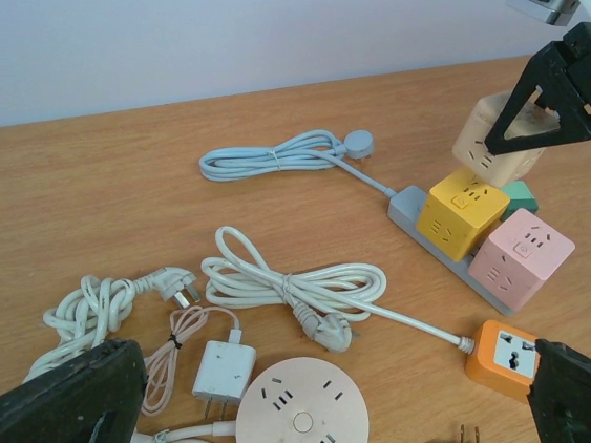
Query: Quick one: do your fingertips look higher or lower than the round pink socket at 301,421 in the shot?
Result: The fingertips are higher in the shot.
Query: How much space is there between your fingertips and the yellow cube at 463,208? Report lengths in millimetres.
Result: That's about 311 millimetres.
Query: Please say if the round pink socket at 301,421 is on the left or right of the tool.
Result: Should be left.
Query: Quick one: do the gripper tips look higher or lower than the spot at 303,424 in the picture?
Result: In the picture, the gripper tips appear higher than the spot at 303,424.
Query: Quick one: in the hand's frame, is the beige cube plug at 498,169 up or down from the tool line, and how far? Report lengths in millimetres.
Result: The gripper's vertical error to the beige cube plug at 498,169, expressed in its own frame, is 39 millimetres down.
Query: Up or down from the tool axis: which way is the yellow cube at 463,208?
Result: In gripper coordinates, pointing straight at the yellow cube at 463,208 requires the gripper to move down.
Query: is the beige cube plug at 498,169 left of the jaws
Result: No.
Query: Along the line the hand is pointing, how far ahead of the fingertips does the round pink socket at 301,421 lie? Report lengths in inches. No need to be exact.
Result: 5 inches.
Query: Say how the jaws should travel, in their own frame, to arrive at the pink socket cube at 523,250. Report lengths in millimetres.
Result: In the end effector's own frame, reaching the pink socket cube at 523,250 takes a move of 160 millimetres to the right, 106 millimetres down and 236 millimetres forward.
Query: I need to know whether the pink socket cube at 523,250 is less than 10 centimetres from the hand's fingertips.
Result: No.
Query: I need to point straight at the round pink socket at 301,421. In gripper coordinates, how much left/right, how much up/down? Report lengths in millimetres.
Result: Move the gripper 26 millimetres to the left and 201 millimetres down.
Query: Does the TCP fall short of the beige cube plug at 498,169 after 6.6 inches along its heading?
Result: Yes.
